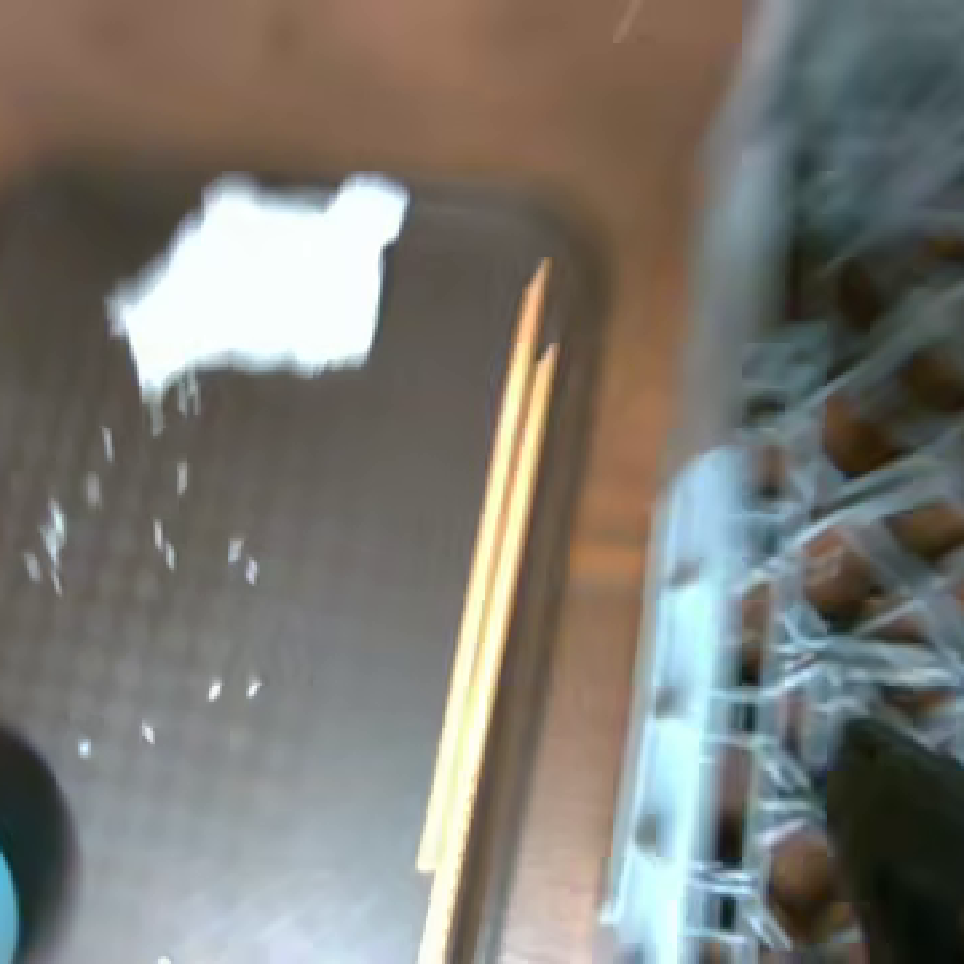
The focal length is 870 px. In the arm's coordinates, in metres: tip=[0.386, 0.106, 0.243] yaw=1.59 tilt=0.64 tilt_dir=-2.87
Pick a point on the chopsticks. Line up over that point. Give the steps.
Chopsticks: at (494, 617)
Going straight down, the gripper lands at: (513, 689)
Offset right in the image ≈ -0.007 m
Offset up in the image ≈ 0.028 m
Image right, in the arm's axes = (cos(yaw), sin(yaw)) = (cos(1.59), sin(1.59)) = (-0.019, 1.000)
Image up, in the arm's axes = (-sin(yaw), cos(yaw)) = (-1.000, -0.019)
Move = offset right × image right + offset up × image up = -0.007 × (-0.019, 1.000) + 0.028 × (-1.000, -0.019) = (-0.028, -0.008) m
New position = tip + move = (0.386, 0.106) + (-0.028, -0.008) = (0.358, 0.098) m
Length of the move = √((-0.028)² + (-0.008)²) = 0.029 m
Lined up to begin with (within 0.02 m)? 0.029 ≥ 0.02, so no
